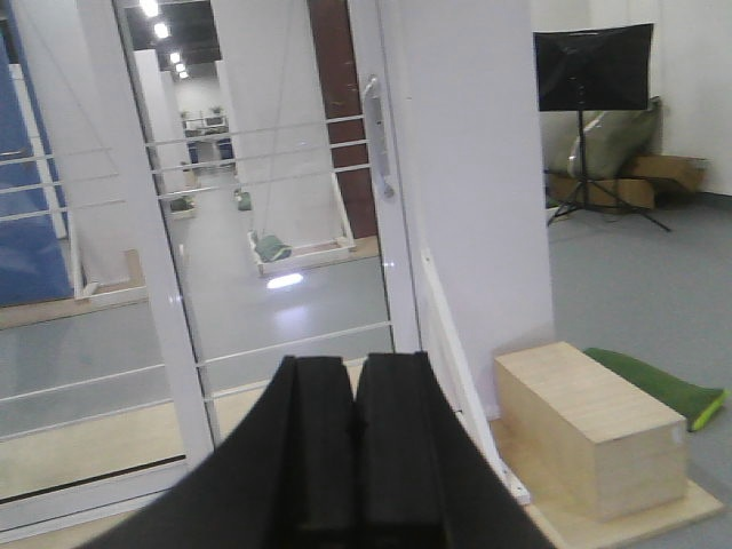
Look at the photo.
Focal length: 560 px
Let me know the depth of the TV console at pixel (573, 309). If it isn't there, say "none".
none
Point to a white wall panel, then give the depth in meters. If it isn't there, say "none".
(469, 172), 1.5 m
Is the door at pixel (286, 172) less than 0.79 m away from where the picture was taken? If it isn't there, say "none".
No
